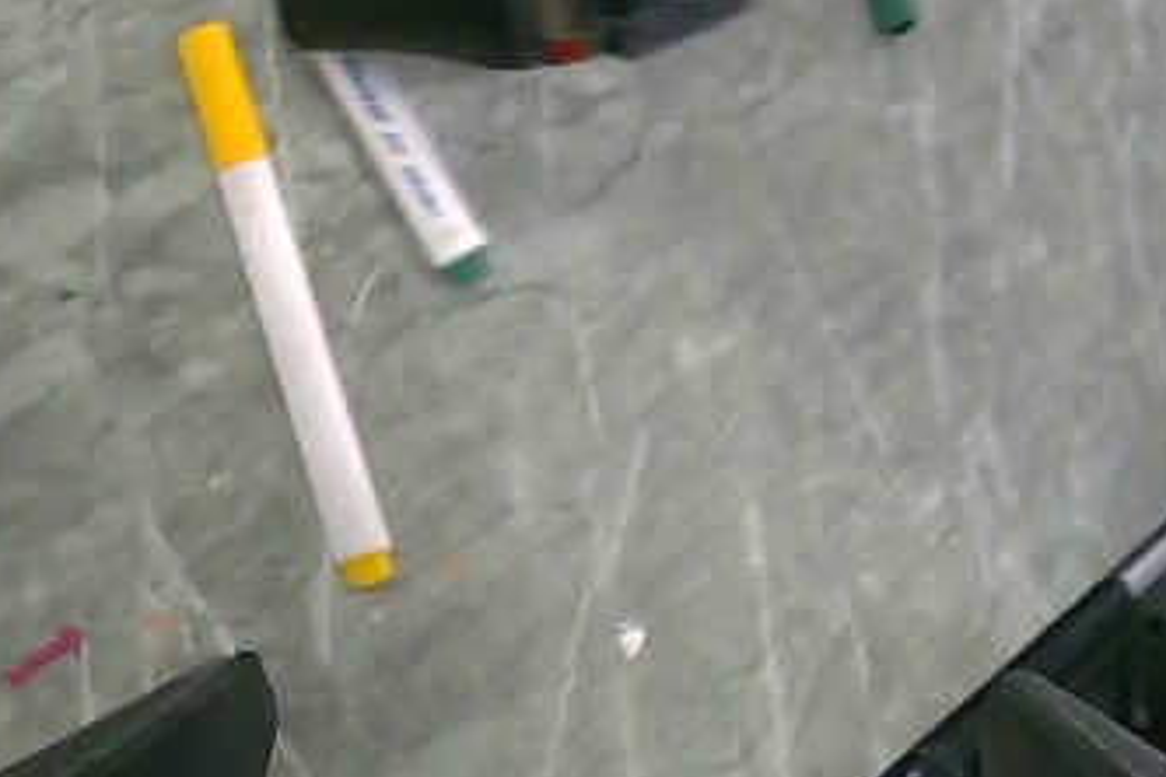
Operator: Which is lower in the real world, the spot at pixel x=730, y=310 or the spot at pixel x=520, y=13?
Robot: the spot at pixel x=730, y=310
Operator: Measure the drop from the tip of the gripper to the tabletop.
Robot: 5.9 in
